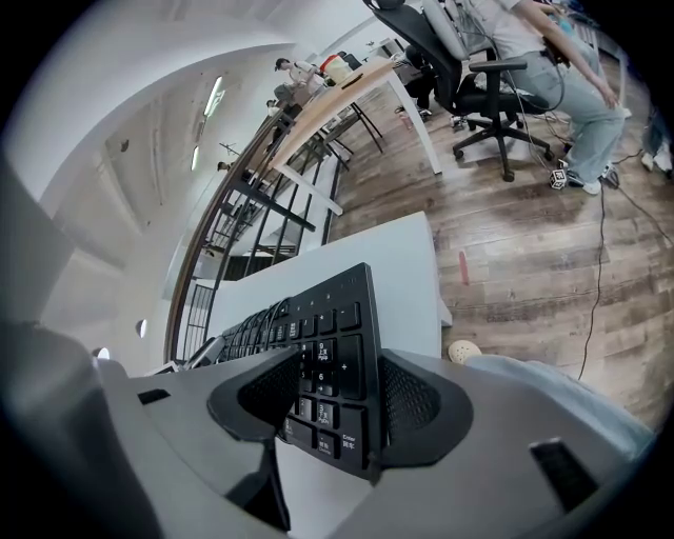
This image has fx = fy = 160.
pixel of the keyboard: 326,315
distance from the point at 411,202 to the point at 192,302: 6439 mm
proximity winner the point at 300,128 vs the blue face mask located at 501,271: Blue face mask not found
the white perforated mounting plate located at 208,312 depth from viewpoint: No white perforated mounting plate in this image
the point at 249,311 z distance from camera: 308 mm
